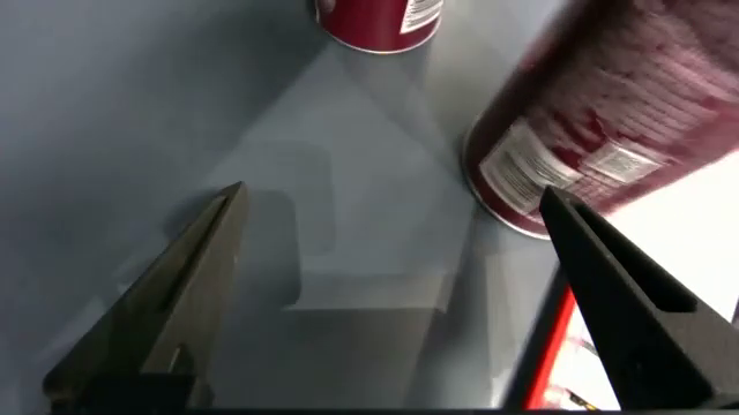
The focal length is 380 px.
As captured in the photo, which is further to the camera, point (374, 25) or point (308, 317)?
point (374, 25)

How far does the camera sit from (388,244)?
0.485 ft

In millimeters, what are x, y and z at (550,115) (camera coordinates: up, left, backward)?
(28, -51, -107)

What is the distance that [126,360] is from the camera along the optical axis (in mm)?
65

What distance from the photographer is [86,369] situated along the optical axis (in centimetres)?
6.4

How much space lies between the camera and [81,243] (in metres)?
0.14

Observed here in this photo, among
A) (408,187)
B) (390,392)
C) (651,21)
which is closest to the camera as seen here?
(651,21)

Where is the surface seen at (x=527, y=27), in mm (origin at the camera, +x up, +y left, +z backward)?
(101, -84, -202)

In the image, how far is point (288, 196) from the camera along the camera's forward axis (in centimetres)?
15.1

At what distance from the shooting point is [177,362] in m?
0.08

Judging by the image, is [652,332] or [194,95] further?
[194,95]

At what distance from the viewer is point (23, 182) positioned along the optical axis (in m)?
0.14

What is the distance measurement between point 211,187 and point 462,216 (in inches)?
3.99

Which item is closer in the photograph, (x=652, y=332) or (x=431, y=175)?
(x=652, y=332)

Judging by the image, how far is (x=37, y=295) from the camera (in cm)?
12.8

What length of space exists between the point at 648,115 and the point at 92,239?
17.6 cm

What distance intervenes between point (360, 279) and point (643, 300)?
8.7 cm

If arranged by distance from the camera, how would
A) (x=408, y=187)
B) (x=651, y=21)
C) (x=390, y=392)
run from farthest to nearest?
(x=408, y=187)
(x=390, y=392)
(x=651, y=21)

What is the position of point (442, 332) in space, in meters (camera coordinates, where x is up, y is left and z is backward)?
(-0.043, -0.026, -0.137)

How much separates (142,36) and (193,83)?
0.04 metres

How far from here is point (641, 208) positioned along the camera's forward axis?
0.17 m

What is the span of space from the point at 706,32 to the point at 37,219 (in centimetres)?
19.9

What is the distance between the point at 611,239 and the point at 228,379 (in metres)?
0.12
